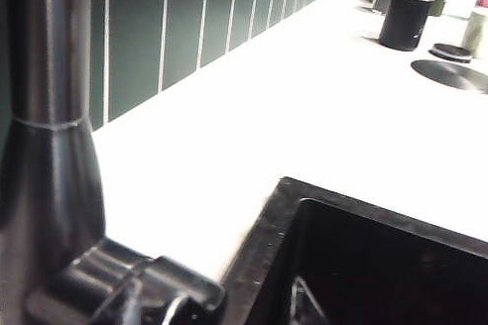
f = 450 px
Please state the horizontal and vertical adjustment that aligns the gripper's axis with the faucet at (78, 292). 2.3 inches left; 2.3 inches down
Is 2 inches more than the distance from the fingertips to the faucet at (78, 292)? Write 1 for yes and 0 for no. 0
